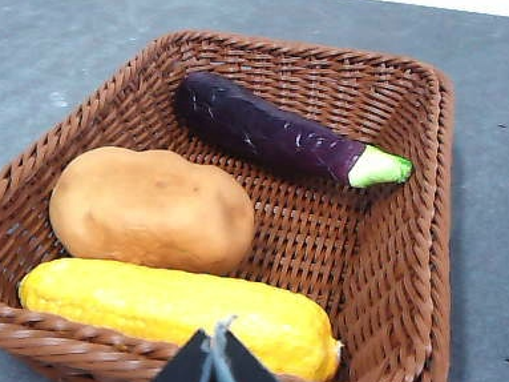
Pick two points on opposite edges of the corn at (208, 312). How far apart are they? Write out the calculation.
Physical span: about 12.5 cm
Edges: (34, 268), (341, 346)
Span in pixels = sqrt((341 - 34)^2 + (346 - 268)^2) = 317 px
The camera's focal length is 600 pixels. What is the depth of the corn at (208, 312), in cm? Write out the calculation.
Distance from the camera = focal length * physical span / span in pixels = 600 * 12.5 / 317 = 23.7 cm
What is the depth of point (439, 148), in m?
0.293
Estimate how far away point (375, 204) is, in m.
0.327
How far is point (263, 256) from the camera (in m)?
0.309
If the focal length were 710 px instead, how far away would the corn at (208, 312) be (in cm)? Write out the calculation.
Distance from the camera = focal length * physical span / span in pixels = 710 * 12.5 / 317 = 28.0 cm
